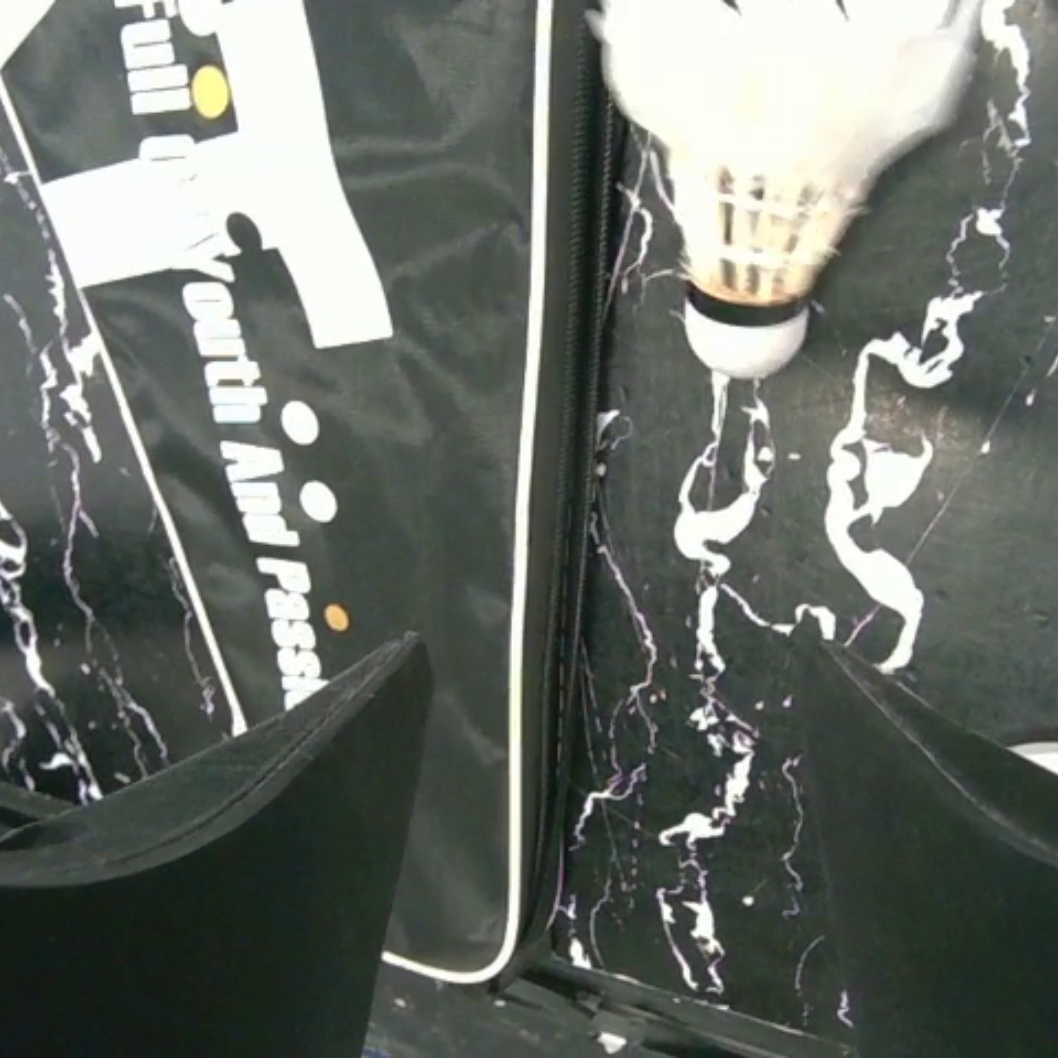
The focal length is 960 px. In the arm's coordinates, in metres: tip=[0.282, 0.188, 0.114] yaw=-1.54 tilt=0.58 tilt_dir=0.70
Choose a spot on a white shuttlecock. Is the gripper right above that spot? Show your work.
White shuttlecock: at (787, 93)
Going straight down, the gripper lands at: (770, 464)
Offset right in the image ≈ 0.007 m
Offset up in the image ≈ 0.083 m
Image right, in the arm's axes = (cos(yaw), sin(yaw)) = (cos(-1.54), sin(-1.54)) = (0.031, -1.000)
Image up, in the arm's axes = (-sin(yaw), cos(yaw)) = (1.000, 0.031)
Move = offset right × image right + offset up × image up = 0.007 × (0.031, -1.000) + 0.083 × (1.000, 0.031) = (0.083, -0.004) m
Target = tip + move = (0.282, 0.188) + (0.083, -0.004) = (0.365, 0.184) m
Distance to move = √(0.083² + (-0.004)²) = 0.083 m
Lined up (within 0.02 m)? 0.083 ≥ 0.02, so no
